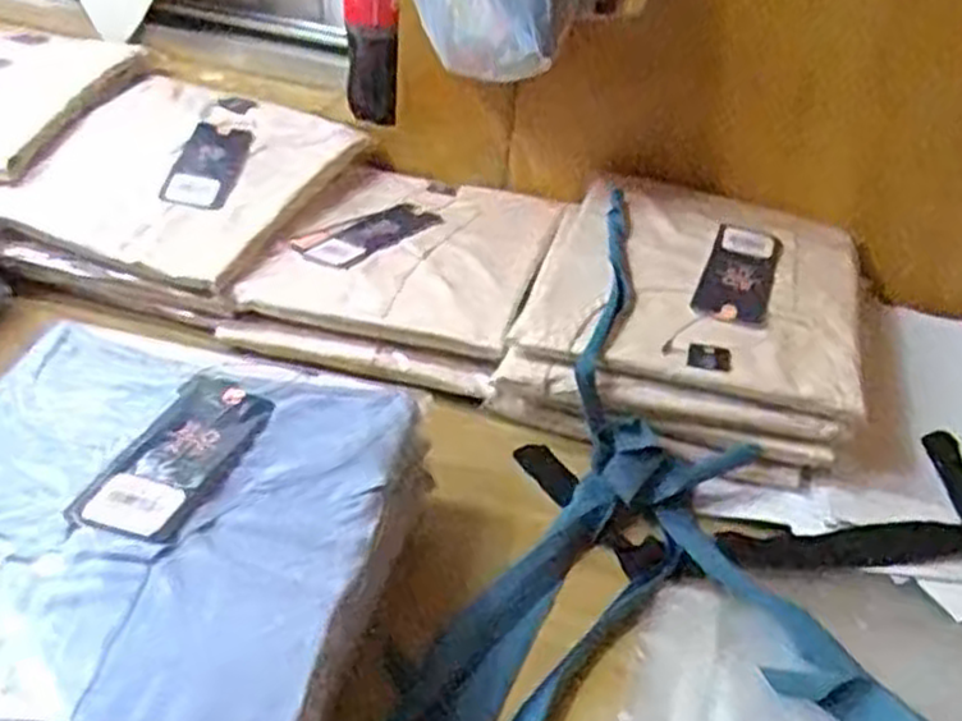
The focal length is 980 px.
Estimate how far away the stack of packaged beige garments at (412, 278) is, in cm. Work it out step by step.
Opposite edges: (231, 286), (505, 345)
Actual size ~ 21.4 cm
Size in the image = sqrt((505 - 231)**2 + (345 - 286)**2) = 280 px
Distance = focal length * actual size / size in the image = 980 * 21.4 / 280 = 74.9 cm
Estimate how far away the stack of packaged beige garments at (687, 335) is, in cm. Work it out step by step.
Opposite edges: (512, 326), (864, 416)
Actual size ~ 25.8 cm
Size in the image = sqrt((864 - 512)**2 + (416 - 326)**2) = 363 px
Distance = focal length * actual size / size in the image = 980 * 25.8 / 363 = 69.7 cm
